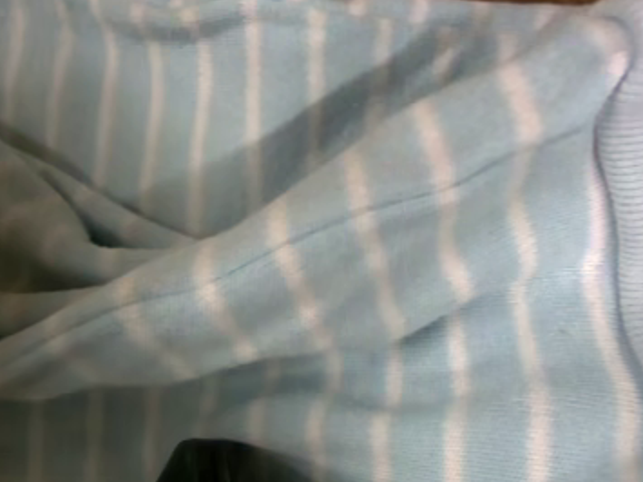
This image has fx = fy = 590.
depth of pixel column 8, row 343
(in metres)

0.093 m

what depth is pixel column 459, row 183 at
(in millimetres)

90 mm

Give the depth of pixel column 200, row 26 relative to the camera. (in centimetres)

9.8 cm

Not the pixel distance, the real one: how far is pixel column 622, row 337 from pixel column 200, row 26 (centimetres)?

8.0 cm

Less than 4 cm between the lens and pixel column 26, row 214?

no

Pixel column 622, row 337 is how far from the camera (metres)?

0.090 m

